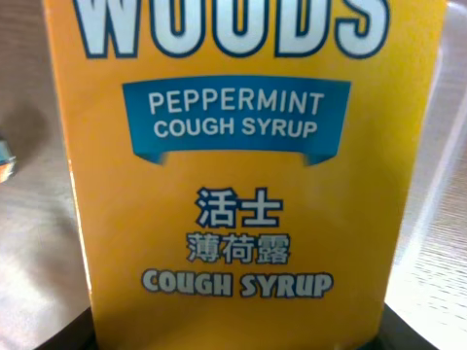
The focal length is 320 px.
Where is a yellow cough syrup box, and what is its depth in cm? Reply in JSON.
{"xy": [242, 102], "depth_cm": 4.6}
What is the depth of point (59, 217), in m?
0.310
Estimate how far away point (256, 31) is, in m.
0.043
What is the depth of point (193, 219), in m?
0.052
